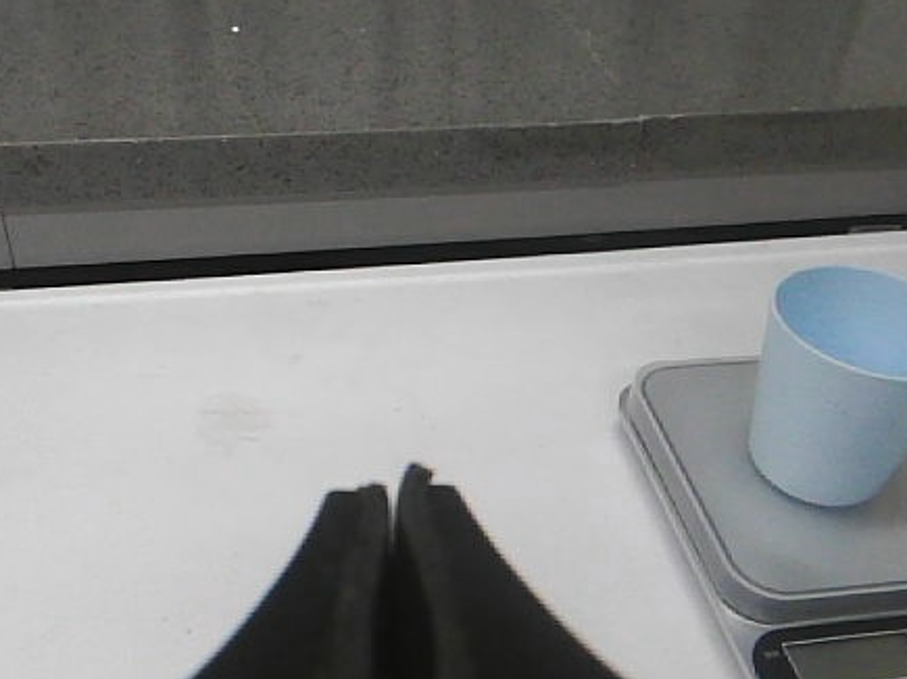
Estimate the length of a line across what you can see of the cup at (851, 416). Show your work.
True size ≈ 10.0 cm
Endpoints: (834, 505), (881, 272)
Size in pixels = sqrt((881 - 834)^2 + (505 - 272)^2) = 238 px
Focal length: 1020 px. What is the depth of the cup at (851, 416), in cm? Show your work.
Depth = focal length * true size / size in pixels = 1020 * 10.0 / 238 = 42.9 cm
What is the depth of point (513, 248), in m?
0.67
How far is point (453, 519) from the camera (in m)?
0.11
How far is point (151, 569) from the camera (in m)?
0.44
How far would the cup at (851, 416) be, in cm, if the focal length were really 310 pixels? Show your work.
Depth = focal length * true size / size in pixels = 310 * 10.0 / 238 = 13.0 cm
